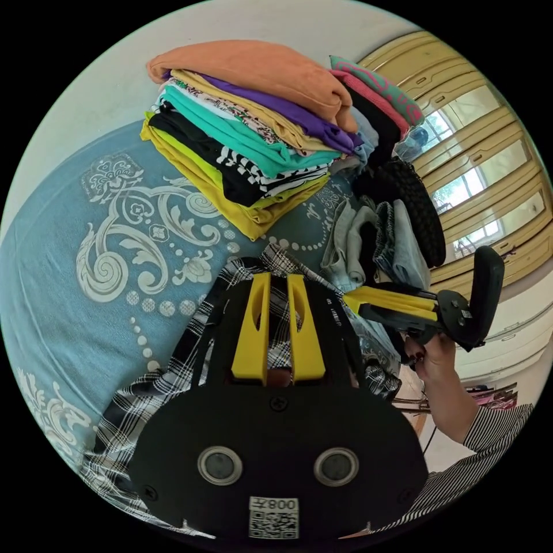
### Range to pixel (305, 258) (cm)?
About 32.5 centimeters.

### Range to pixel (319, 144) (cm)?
About 19.3 centimeters.

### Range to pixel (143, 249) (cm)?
About 18.0 centimeters.

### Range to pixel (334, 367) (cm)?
About 6.3 centimeters.

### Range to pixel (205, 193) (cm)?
About 24.8 centimeters.

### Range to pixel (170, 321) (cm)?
About 18.0 centimeters.

